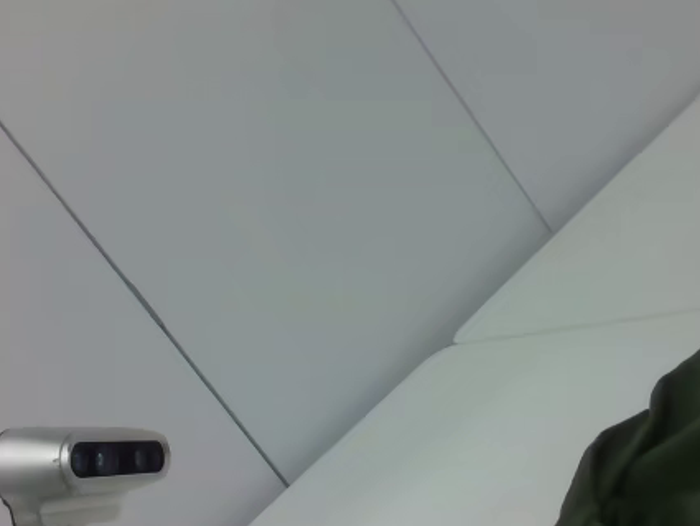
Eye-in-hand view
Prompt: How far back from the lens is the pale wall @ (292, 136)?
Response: Roughly 36.8 in.

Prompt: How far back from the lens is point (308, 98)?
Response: Roughly 37.2 in.

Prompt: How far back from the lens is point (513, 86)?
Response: Roughly 40.8 in.

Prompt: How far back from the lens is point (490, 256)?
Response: Roughly 39.7 in.

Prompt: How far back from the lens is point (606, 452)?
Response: Roughly 20.6 in.

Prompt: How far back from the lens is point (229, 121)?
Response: Roughly 35.9 in.

